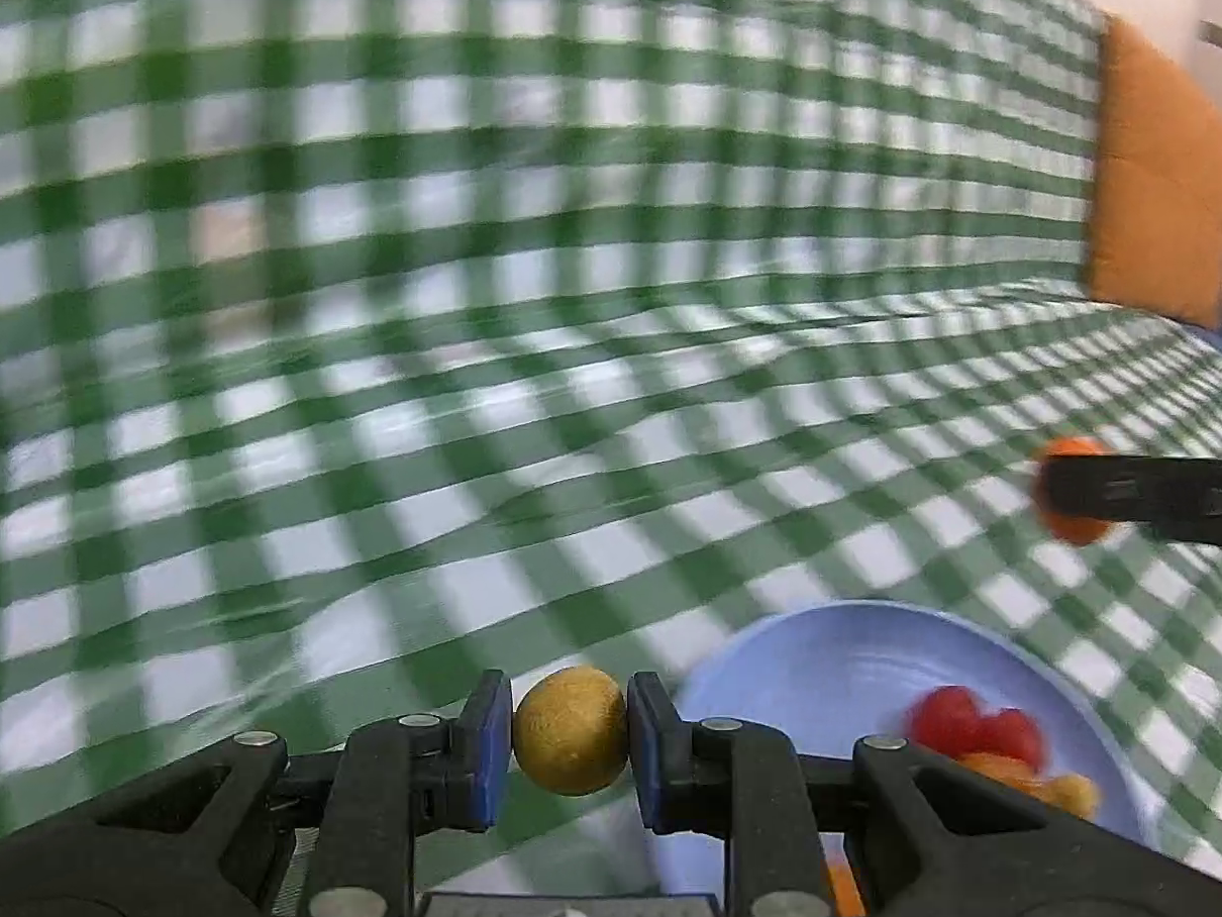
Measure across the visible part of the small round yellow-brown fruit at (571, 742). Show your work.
Physical size ≈ 2.4 cm
Endpoints: (571, 667), (571, 797)
Size in the image = 797 − 667 = 130 px
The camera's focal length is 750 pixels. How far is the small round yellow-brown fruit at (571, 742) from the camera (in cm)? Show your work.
Distance = focal length × physical size / size in the image = 750 × 2.4 / 130 = 13.8 cm
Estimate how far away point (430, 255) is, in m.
0.432
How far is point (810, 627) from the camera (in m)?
0.292
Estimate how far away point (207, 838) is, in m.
0.066
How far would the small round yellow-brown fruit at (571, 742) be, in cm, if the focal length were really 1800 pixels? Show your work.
Distance = focal length × physical size / size in the image = 1800 × 2.4 / 130 = 33.2 cm
